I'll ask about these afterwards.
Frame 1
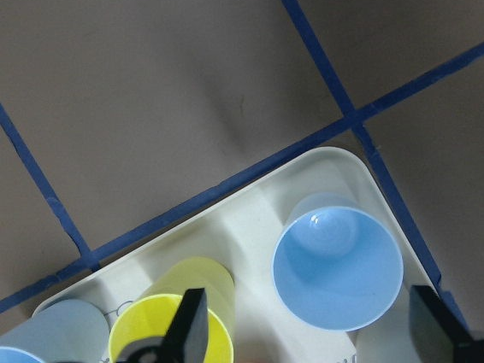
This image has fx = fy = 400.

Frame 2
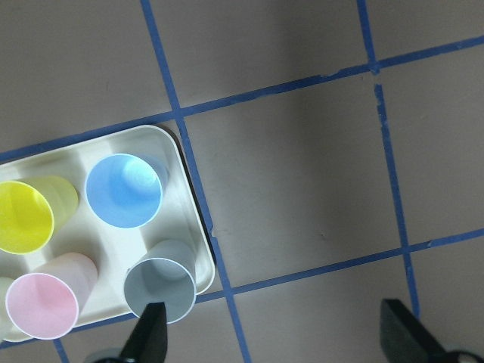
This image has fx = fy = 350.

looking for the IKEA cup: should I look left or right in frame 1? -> right
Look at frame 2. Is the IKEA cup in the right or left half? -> left
